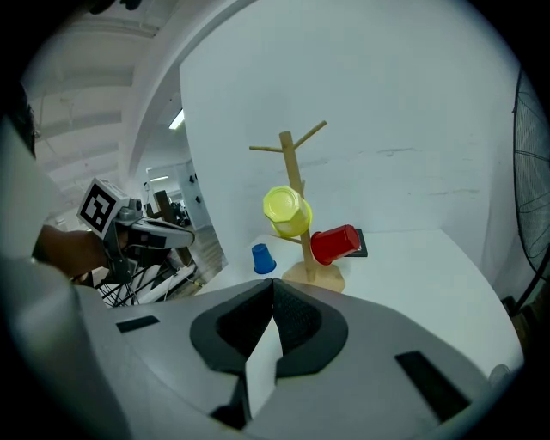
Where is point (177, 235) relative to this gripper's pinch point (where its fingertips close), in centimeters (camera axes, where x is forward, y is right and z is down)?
(6.6, -14.3, -2.6)

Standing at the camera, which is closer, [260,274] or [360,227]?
[260,274]

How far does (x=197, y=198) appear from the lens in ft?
13.860

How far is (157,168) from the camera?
123.61 inches

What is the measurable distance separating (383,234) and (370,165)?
0.824 ft

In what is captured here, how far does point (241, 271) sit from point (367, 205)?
19.75 inches

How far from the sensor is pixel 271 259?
396 millimetres

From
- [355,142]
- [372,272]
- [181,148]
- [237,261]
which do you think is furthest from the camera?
[181,148]

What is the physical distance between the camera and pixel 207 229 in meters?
3.912

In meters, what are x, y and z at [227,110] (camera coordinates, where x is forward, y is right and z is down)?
(0.506, -0.231, -0.524)

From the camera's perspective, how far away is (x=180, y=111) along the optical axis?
192.3 centimetres

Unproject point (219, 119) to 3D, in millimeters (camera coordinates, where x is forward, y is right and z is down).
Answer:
(543, -283, -508)

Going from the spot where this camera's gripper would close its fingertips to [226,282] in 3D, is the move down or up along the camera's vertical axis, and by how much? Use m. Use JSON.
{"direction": "down", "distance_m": 0.154}

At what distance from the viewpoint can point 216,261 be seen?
197.1 cm

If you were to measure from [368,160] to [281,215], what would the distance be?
16.10 inches

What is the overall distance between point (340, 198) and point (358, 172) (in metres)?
0.114

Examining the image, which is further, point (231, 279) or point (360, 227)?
point (360, 227)

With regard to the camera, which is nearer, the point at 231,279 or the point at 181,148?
the point at 231,279

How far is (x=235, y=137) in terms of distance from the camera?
54.6cm

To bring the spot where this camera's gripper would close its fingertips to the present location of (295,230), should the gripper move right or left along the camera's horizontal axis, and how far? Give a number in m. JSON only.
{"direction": "right", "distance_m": 0.038}

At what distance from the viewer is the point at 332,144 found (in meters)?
0.392

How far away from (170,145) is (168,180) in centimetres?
111.4

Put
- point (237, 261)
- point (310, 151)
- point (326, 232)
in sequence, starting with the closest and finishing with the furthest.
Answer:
point (326, 232) < point (310, 151) < point (237, 261)

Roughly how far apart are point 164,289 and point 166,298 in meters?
0.157

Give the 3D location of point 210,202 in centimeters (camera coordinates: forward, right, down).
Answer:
(79.1, -41.4, -10.0)

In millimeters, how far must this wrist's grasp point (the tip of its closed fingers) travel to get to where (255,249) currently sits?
282

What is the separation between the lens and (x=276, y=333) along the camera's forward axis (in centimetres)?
20.2
